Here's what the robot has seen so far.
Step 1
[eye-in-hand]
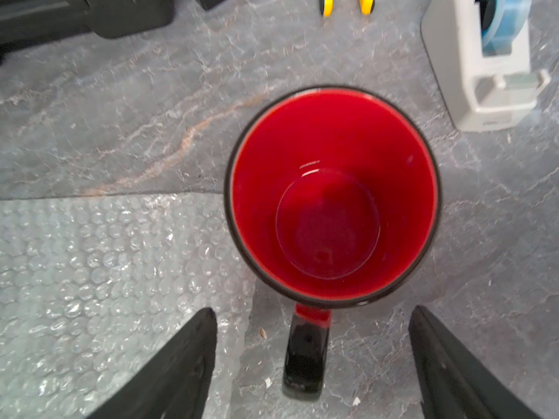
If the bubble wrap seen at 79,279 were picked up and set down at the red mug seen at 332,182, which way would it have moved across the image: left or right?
right
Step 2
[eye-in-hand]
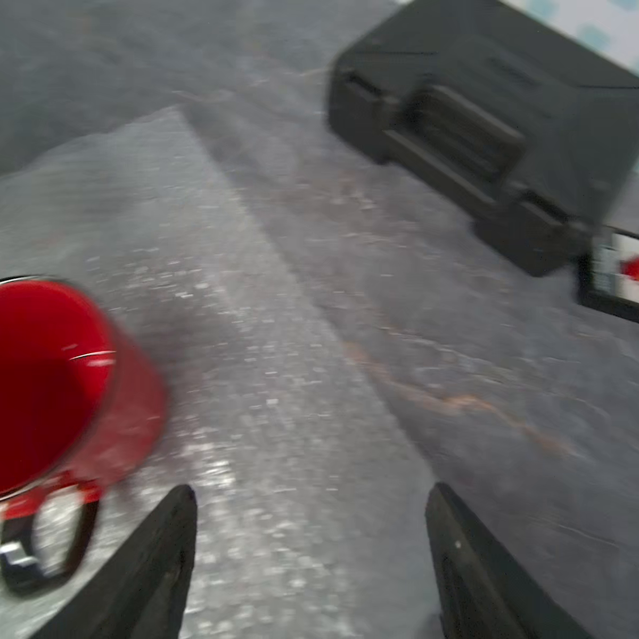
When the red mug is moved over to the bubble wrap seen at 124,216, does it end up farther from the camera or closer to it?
farther
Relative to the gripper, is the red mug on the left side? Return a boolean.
true
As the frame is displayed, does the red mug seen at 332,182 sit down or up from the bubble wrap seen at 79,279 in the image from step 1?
up
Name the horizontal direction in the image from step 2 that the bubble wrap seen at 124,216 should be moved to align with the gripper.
right
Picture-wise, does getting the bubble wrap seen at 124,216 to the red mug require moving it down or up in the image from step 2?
down
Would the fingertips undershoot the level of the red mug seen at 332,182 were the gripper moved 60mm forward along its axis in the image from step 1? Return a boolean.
true
